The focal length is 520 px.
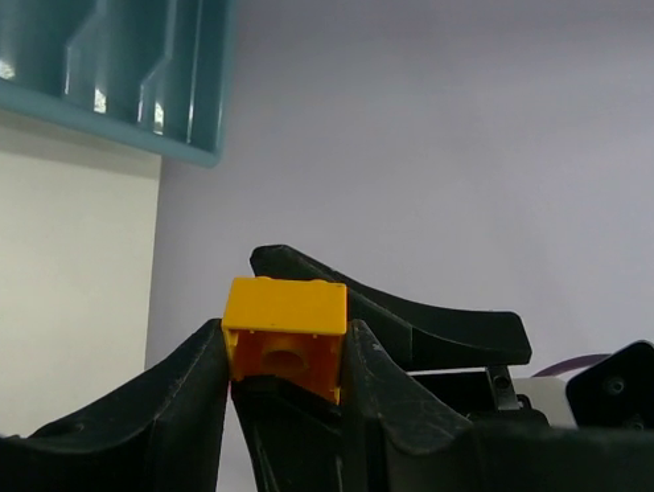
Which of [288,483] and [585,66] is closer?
[288,483]

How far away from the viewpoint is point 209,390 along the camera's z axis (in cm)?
11.5

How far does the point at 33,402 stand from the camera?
1.634 feet

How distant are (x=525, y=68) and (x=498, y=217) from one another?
0.19 meters

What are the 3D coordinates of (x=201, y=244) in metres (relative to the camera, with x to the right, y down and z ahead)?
(-0.186, -0.003, 0.755)

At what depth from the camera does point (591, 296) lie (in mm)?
665

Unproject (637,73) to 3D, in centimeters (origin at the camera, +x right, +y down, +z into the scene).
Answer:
(37.5, -20.8, 65.3)

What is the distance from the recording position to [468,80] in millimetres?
689

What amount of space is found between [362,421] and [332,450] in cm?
7.1

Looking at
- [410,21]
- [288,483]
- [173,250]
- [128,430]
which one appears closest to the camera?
[128,430]

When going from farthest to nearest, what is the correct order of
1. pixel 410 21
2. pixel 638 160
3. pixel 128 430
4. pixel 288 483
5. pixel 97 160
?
1. pixel 410 21
2. pixel 638 160
3. pixel 97 160
4. pixel 288 483
5. pixel 128 430

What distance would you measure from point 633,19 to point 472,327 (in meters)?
0.62

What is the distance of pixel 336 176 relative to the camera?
0.72m

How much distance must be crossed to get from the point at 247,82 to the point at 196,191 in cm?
17.1

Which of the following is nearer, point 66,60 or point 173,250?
point 66,60

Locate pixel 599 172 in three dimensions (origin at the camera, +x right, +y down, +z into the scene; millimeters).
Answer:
(337, -90, 662)

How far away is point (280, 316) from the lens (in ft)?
0.43

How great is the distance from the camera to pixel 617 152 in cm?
65.8

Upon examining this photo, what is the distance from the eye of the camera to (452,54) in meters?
0.69

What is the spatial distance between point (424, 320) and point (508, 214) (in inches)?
20.76

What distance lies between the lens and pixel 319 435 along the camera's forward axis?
0.14 metres

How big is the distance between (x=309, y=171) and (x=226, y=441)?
0.42 meters

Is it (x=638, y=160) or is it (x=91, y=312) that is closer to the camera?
(x=91, y=312)
